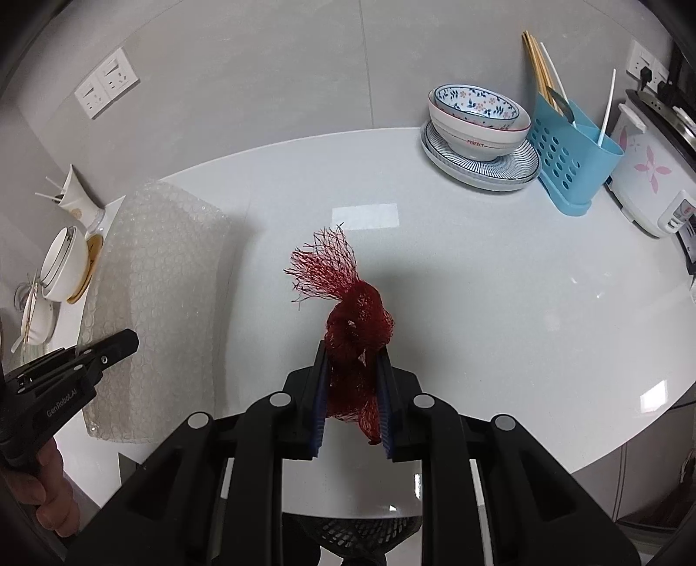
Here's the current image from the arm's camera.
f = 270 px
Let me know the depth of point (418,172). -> I'd estimate 355 millimetres.
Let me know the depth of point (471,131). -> I'd estimate 266 millimetres.
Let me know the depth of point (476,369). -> I'd estimate 235 millimetres.
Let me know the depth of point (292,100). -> I'd estimate 354 millimetres.
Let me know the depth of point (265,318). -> I'd estimate 284 millimetres.
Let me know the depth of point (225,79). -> I'd estimate 296 millimetres.
